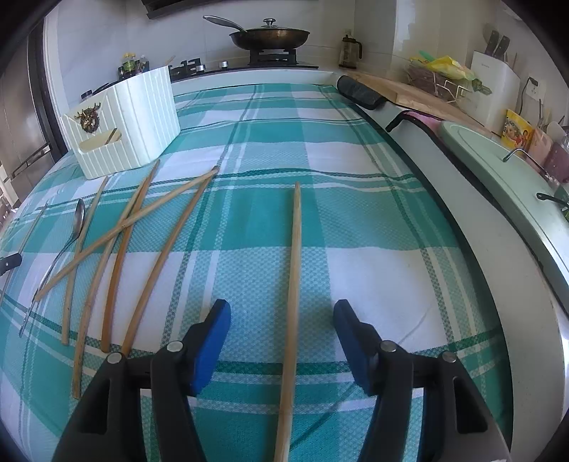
- the surface at 201,413 compared to the surface at 99,268, nearer: the surface at 201,413
- how much farther the surface at 152,176 is than the surface at 347,243: 6.4 centimeters
- the surface at 391,261 depth: 13.9 centimeters
- measured depth of the surface at 426,304: 11.6 centimeters
- depth of the surface at 146,207: 16.5 centimeters
